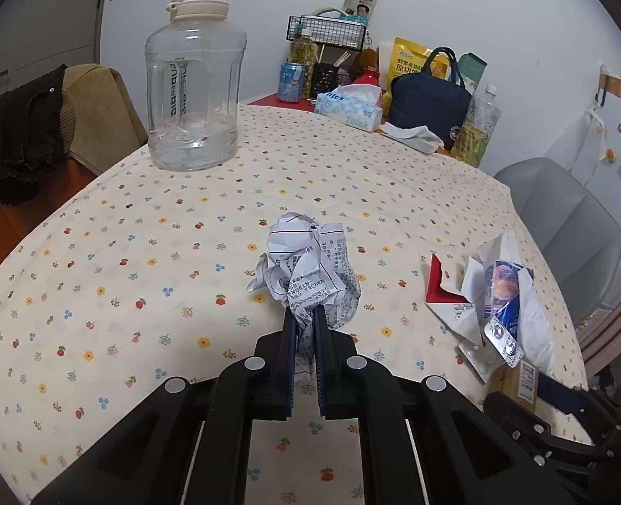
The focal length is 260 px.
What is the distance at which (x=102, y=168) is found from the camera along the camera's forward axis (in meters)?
0.325

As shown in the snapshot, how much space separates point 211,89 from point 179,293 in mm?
219

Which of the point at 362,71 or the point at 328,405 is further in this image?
the point at 362,71

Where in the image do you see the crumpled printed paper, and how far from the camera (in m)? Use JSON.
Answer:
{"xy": [309, 270], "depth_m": 0.124}

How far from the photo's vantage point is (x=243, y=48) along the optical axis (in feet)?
0.720

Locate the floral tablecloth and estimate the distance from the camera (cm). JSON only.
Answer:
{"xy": [135, 240], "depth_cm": 17.9}

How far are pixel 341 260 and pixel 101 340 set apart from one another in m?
0.155

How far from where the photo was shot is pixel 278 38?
2.358 ft

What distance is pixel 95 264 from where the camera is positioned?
0.151 metres

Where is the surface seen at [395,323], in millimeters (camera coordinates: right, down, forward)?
(61, 51, 172)

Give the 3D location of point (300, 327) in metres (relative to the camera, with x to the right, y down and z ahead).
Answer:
(-0.005, 0.034, 0.115)

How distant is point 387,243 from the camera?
237 millimetres

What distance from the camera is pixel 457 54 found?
0.623 meters

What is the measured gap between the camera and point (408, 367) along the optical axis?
14.9cm

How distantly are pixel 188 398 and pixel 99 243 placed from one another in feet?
0.603

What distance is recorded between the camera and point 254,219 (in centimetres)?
22.4

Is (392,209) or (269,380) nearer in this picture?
(269,380)

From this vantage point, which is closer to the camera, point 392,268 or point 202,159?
point 392,268

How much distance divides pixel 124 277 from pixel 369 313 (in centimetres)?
17.9
